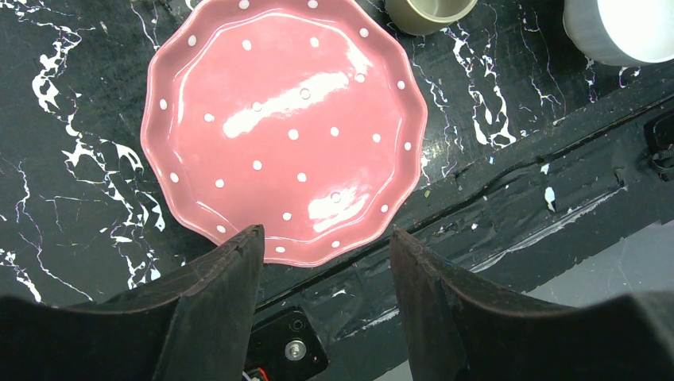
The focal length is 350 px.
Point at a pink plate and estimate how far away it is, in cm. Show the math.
Location: (284, 119)
Edges: (145, 111), (420, 144)
Size in the image = √((420 - 145)² + (144 - 111)²) = 277 px
Physical size ≈ 19.1 cm
Depth = focal length · physical size / size in the image = 350 · 19.1 / 277 = 24.1 cm
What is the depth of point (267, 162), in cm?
24.8
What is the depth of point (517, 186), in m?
0.35
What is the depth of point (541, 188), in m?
0.35
